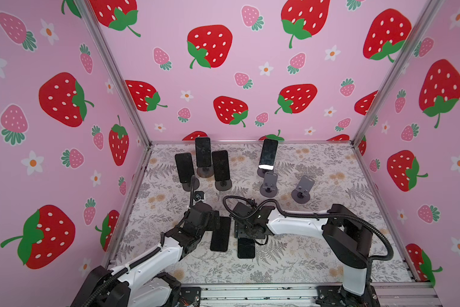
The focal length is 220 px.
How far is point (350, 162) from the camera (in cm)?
115.5
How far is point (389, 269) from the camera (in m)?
0.82
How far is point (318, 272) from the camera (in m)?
0.81
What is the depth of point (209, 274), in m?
0.81
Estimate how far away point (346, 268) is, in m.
0.57
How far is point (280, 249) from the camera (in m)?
0.86
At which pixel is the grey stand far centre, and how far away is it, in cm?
(261, 171), 110.6 cm
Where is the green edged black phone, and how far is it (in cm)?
(267, 159), 103.4 cm
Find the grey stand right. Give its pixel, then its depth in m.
(306, 183), 0.951 m
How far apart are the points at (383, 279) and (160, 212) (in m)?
0.91
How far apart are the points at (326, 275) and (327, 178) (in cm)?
45.1
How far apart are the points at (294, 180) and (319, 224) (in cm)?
57.6
